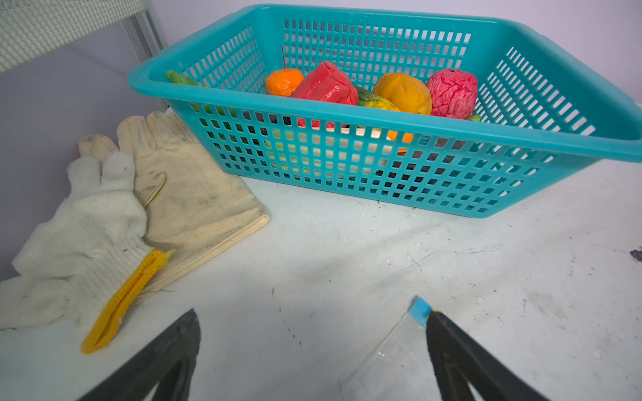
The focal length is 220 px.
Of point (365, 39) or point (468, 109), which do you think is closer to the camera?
point (468, 109)

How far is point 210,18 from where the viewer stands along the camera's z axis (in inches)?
13.59

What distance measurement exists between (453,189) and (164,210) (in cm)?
25.9

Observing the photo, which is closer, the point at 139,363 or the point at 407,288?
the point at 139,363

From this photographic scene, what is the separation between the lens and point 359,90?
279 mm

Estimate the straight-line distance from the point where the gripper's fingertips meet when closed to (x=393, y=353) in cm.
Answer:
8.6

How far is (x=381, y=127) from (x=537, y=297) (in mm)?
170

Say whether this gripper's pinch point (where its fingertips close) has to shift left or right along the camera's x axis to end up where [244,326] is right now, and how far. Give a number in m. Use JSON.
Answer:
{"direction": "left", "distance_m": 0.048}

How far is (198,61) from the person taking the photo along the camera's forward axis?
0.732ft

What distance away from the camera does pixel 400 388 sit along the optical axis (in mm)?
135

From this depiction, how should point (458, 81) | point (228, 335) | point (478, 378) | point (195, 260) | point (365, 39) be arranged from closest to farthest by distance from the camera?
point (478, 378) → point (228, 335) → point (195, 260) → point (458, 81) → point (365, 39)

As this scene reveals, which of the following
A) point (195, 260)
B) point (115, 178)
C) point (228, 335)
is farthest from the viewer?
point (115, 178)

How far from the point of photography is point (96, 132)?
0.284 metres

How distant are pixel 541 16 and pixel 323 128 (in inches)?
15.83

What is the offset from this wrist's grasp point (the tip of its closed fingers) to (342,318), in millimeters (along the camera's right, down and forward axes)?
(20, 29, 65)

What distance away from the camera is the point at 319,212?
22.1 centimetres

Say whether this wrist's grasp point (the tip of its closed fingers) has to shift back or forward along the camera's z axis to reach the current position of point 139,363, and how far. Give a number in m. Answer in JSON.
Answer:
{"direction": "back", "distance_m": 0.026}

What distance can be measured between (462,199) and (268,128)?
6.75 inches

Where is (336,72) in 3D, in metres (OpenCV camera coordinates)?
(0.022, -0.121, 0.234)

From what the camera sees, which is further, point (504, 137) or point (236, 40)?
point (236, 40)

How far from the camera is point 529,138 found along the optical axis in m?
0.121

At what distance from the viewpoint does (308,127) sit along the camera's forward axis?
0.538ft

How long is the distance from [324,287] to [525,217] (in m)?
0.203

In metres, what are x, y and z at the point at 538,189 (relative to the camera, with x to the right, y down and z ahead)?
(0.164, -0.005, 0.165)

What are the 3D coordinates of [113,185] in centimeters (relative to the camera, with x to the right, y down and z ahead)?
(-19.9, -1.0, 22.3)

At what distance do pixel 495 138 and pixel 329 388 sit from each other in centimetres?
16.4

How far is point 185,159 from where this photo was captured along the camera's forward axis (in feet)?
0.857
